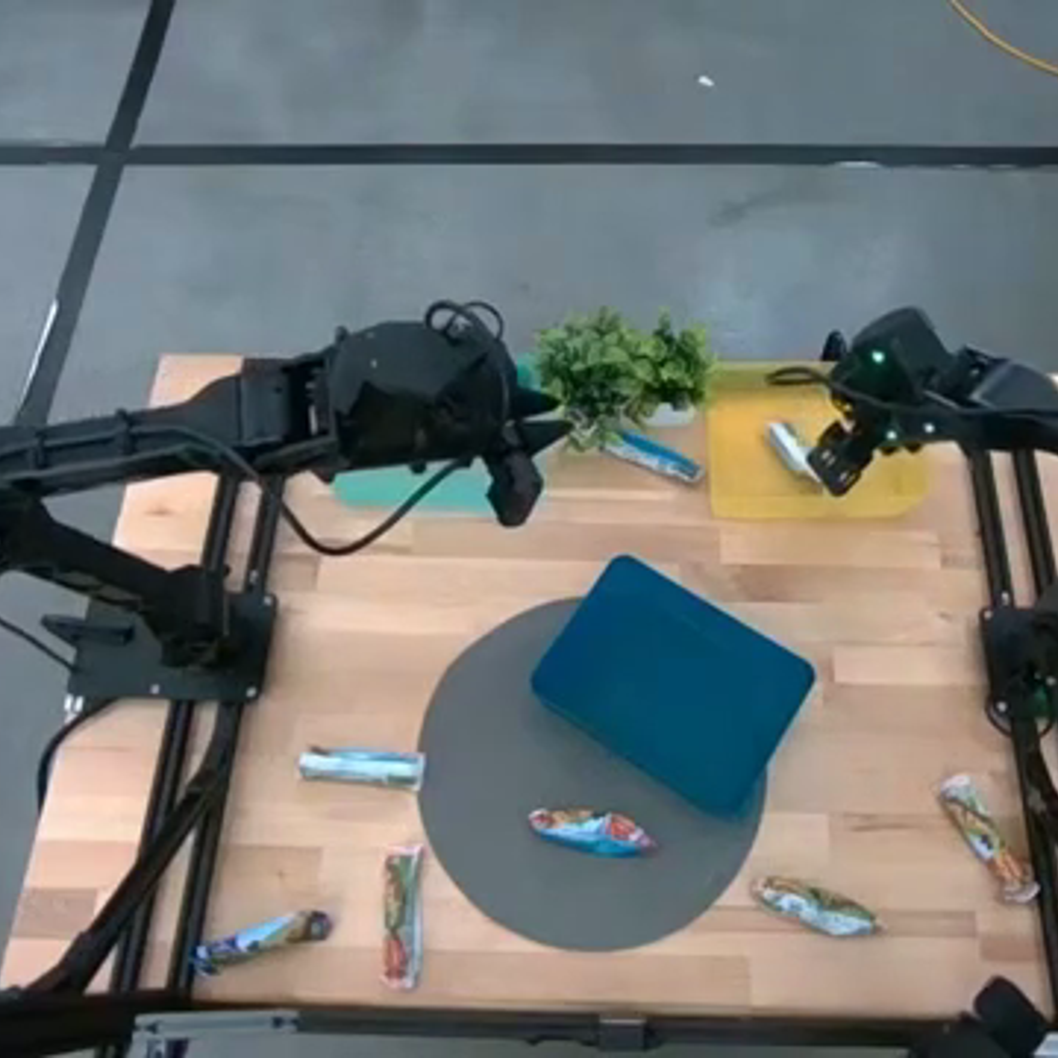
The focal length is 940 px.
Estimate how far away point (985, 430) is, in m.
0.810
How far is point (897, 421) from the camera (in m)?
0.917
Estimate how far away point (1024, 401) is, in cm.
79.0
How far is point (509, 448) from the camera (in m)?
0.735
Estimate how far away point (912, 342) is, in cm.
85.1
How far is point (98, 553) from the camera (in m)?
0.807
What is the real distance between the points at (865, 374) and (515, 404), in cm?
37.0
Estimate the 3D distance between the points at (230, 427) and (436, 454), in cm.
15.2
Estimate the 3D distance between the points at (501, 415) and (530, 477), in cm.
11.7
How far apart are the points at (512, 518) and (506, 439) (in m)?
0.062
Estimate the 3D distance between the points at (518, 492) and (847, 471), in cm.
40.3
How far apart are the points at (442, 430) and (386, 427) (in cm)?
6.4
